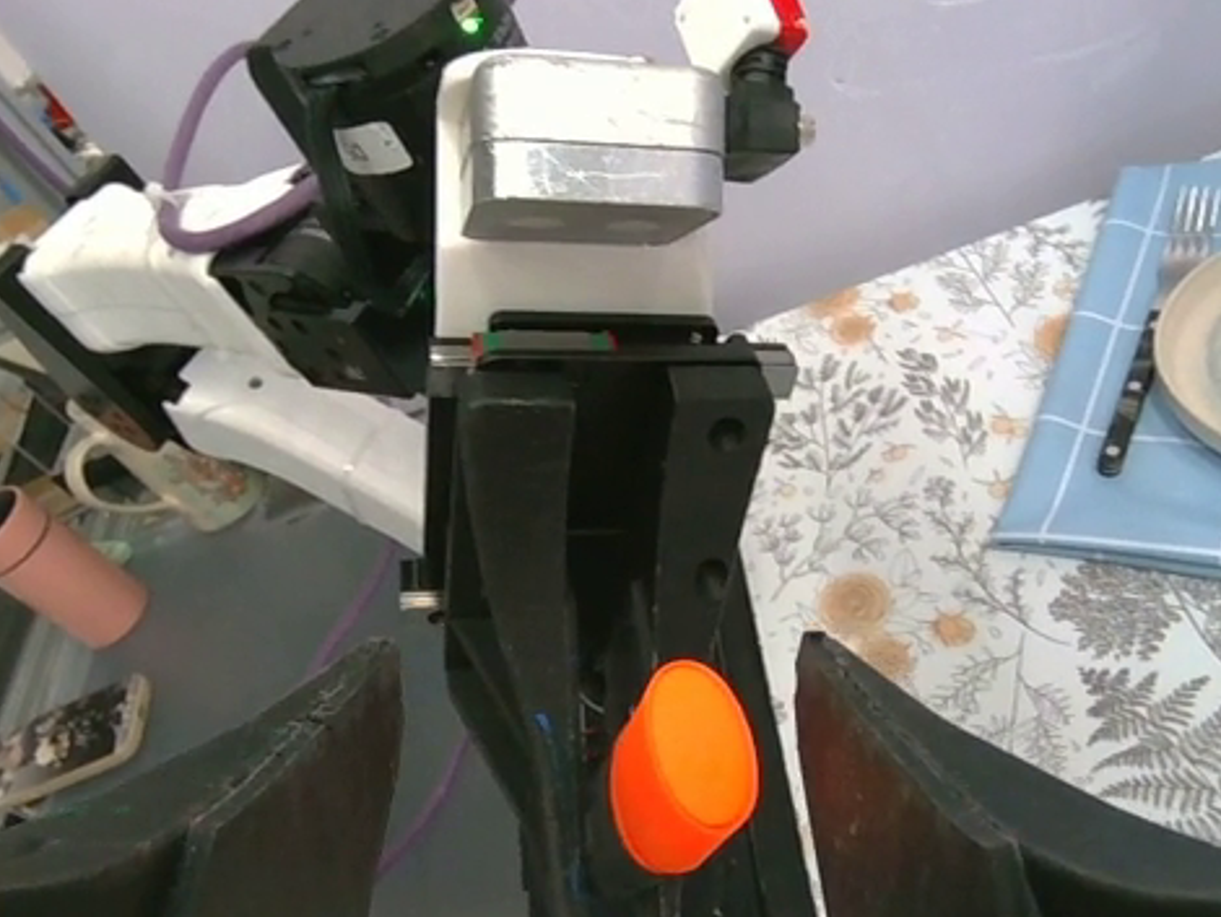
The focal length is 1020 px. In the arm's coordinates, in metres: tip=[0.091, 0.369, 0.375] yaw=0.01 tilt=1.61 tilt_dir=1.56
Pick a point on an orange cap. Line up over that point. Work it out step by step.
Orange cap: pixel (687, 757)
Going straight down, the gripper lands at: (624, 694)
Gap right in the picture: about 0.009 m
Gap up in the picture: about -0.012 m
Picture right, in the arm's axes = (cos(yaw), sin(yaw)) = (cos(0.01), sin(0.01)) = (1.000, 0.010)
Picture up, in the arm's axes = (-sin(yaw), cos(yaw)) = (-0.010, 1.000)
Move = gap right * picture right + gap up * picture up = 0.009 * (1.000, 0.010) + (-0.012) * (-0.010, 1.000) = (0.009, -0.012) m
Goal = tip + move = (0.091, 0.369) + (0.009, -0.012) = (0.100, 0.357) m
Length of the move = sqrt(0.009^2 + (-0.012)^2) = 0.015 m
Lined up already (within 0.02 m)? 0.015 < 0.02, so yes
